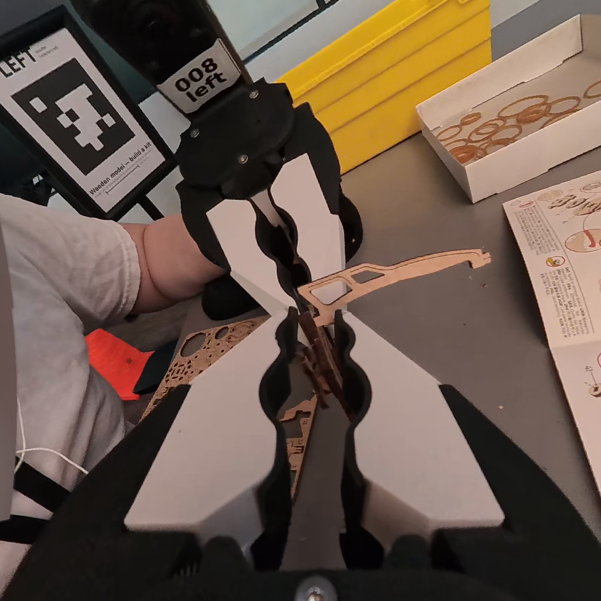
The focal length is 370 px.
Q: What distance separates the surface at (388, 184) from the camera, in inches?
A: 16.1 in.
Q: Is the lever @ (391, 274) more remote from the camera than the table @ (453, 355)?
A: No.
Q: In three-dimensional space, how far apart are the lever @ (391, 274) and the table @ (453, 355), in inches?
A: 3.6 in.
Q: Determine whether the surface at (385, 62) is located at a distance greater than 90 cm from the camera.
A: No.
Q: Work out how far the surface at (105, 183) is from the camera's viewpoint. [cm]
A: 82.1 cm.
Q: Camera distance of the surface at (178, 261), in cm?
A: 41.0 cm.
